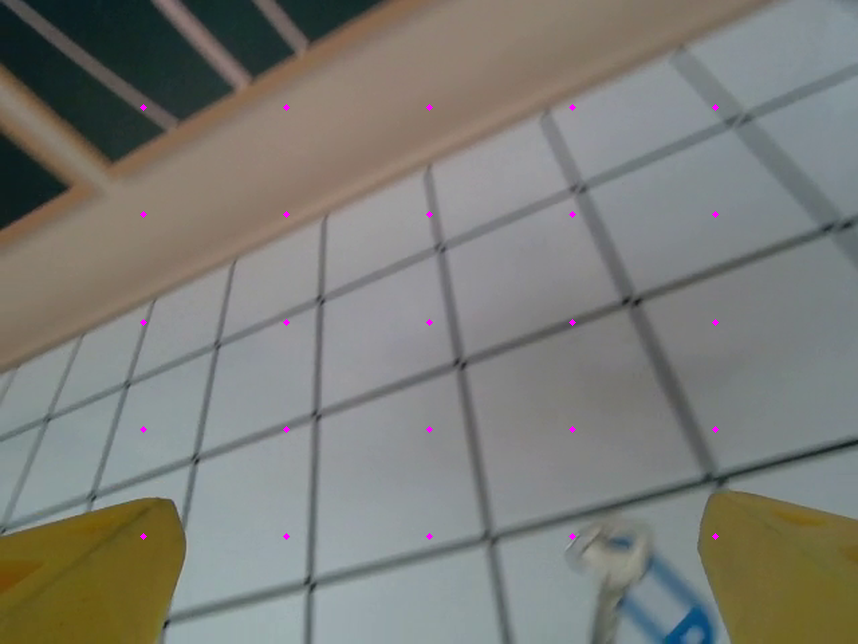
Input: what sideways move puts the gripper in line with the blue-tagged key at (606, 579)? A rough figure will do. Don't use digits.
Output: right: seven centimetres
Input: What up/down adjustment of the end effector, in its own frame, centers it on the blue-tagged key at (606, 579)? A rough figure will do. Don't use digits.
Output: down: twelve centimetres
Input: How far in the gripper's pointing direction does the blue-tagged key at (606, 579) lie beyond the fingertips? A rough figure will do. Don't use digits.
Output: eight centimetres
